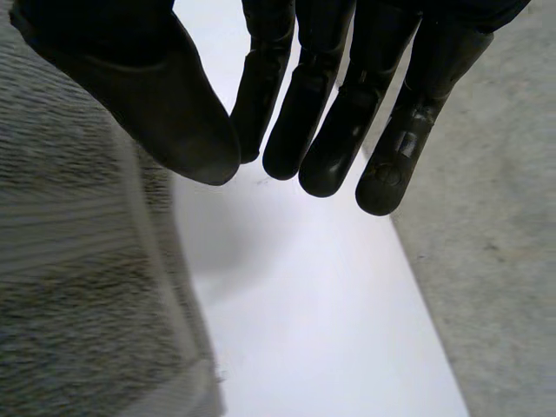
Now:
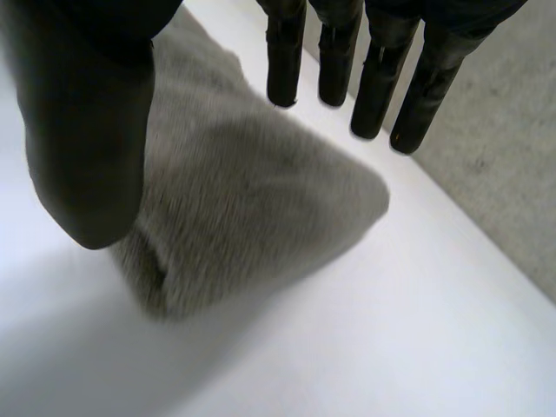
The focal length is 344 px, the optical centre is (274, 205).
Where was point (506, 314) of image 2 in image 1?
[358, 289]
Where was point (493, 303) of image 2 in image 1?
[347, 271]
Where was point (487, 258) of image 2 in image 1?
[371, 225]
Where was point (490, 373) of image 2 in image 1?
[290, 344]
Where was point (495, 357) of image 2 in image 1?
[310, 329]
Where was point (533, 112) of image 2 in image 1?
[486, 68]
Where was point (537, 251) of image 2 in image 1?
[429, 236]
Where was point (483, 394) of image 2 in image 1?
[261, 366]
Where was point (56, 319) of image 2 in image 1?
out of view
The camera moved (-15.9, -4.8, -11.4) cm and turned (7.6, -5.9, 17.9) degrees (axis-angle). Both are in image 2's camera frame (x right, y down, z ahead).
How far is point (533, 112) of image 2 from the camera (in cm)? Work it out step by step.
Same point in image 1: (486, 68)
Lens distortion: small
Without the rotation = (486, 68) rotated by (-7.6, 5.9, -17.9) degrees = (476, 48)
Disparity in y = 48 - 112 = -64 px
Pixels from centre = 48 - 205 = -157 px
Depth = (focal length * move down - pixels from centre * move ahead) / disparity = (344 * (-4.8) - (-157) * (-11.4)) / (-64) = (-1651.2 - 1789.8) / (-64) = -3441 / (-64) = 53.8 cm
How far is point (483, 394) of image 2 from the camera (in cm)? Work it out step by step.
Same point in image 1: (261, 366)
Lens distortion: small
Without the rotation = (261, 366) rotated by (-7.6, 5.9, -17.9) degrees = (358, 417)
Disparity in x = 358 - 483 = -125 px
Pixels from centre = 358 - 274 = 84 px
Depth = (focal length * move right - pixels from centre * move ahead) / disparity = (344 * (-15.9) - 84 * (-11.4)) / (-125) = (-5469.6 - (-957.6)) / (-125) = -4512 / (-125) = 36.1 cm
